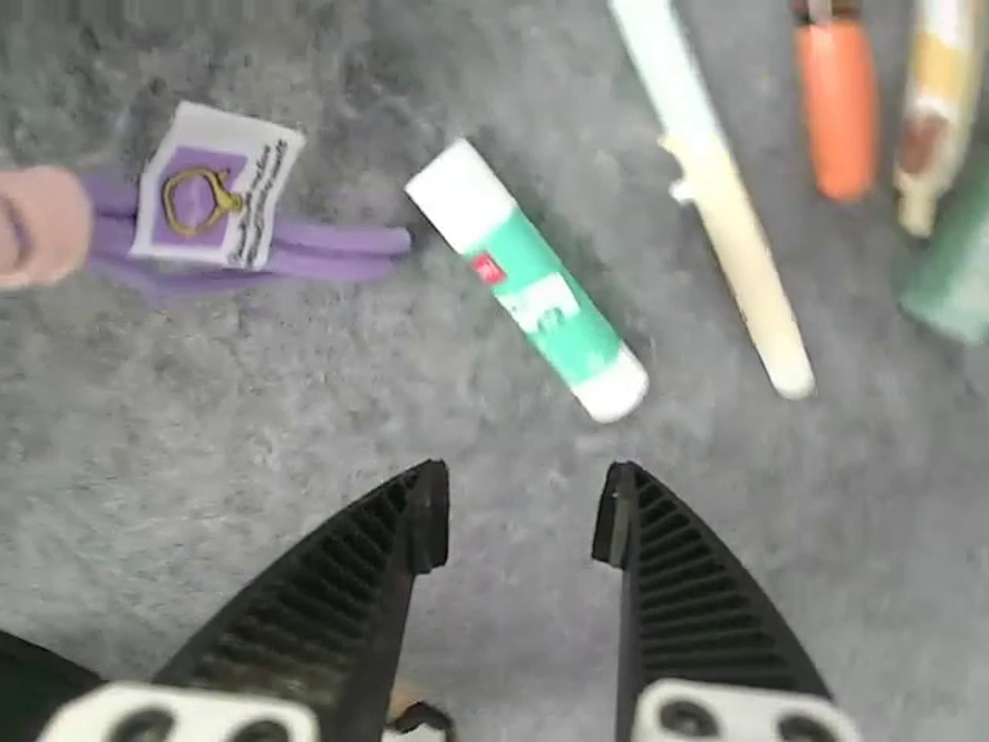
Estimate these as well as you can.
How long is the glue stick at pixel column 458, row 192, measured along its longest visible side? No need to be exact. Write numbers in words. eighty-five millimetres
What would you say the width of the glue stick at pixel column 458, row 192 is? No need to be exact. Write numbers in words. nineteen millimetres
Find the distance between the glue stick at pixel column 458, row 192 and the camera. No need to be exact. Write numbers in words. one hundred seventy-four millimetres
